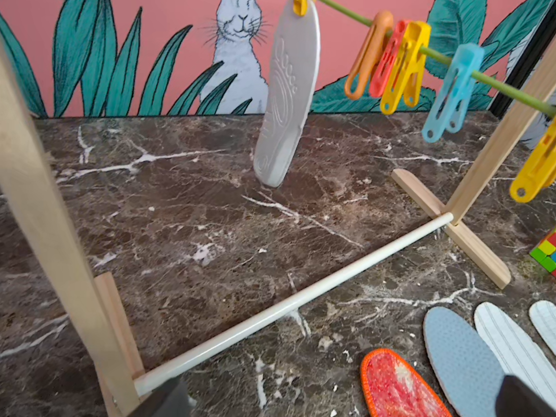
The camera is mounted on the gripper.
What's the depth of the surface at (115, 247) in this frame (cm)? 38.7 centimetres
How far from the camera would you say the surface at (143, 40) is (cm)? 49.7 centimetres
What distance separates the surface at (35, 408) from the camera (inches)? 11.4 inches
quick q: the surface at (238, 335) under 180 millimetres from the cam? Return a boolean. False
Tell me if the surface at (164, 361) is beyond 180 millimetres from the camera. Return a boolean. True
